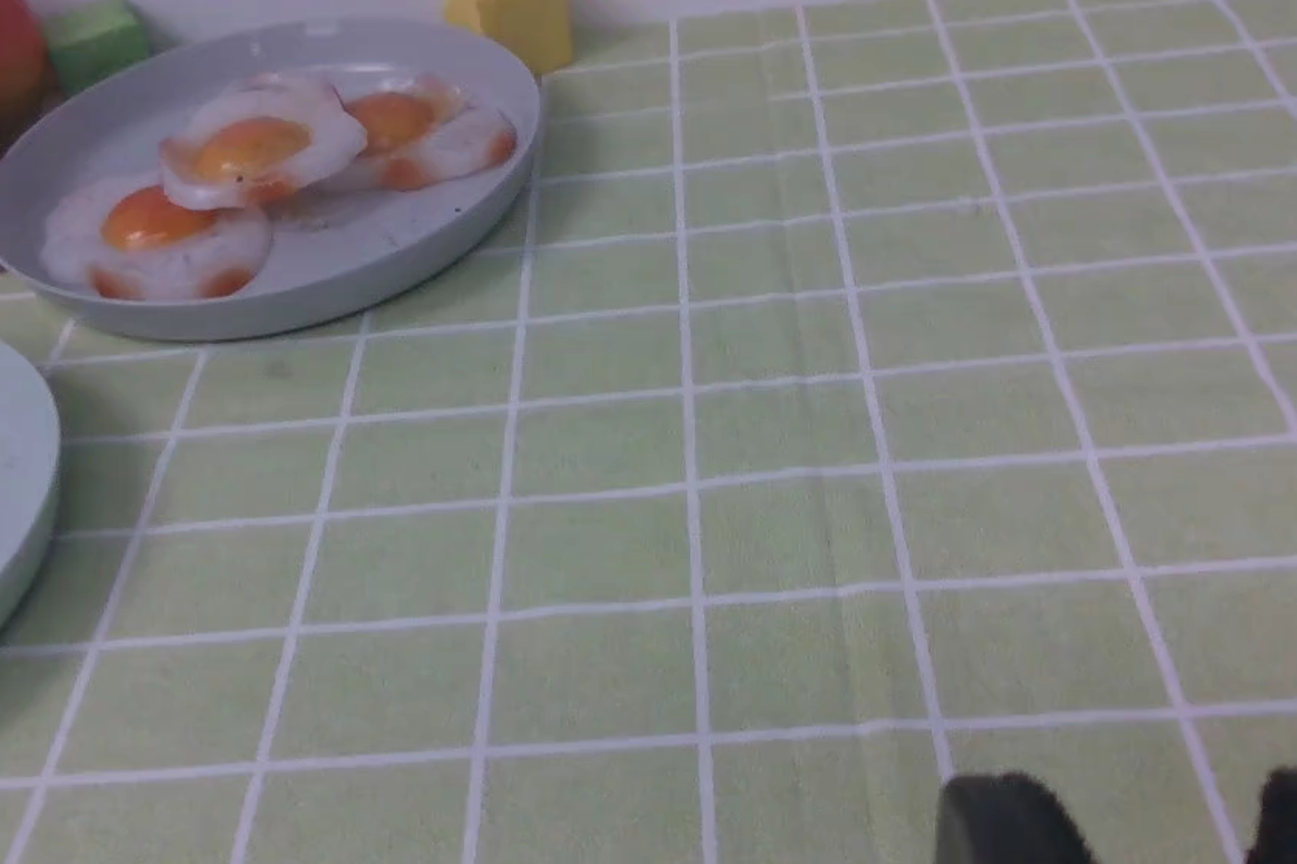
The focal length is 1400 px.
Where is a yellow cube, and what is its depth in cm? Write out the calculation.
Location: (488, 10)
Edges: (444, 17), (568, 17)
Span in the image = 568 - 444 = 124 px
Real span ≈ 4.7 cm
Distance from the camera = focal length * real span / span in the image = 1400 * 4.7 / 124 = 53.1 cm
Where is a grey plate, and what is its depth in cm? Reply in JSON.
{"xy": [392, 239], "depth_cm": 46.0}
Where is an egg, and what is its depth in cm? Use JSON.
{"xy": [144, 250], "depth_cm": 46.3}
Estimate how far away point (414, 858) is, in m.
0.287
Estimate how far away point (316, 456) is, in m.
0.387
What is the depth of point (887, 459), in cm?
35.5
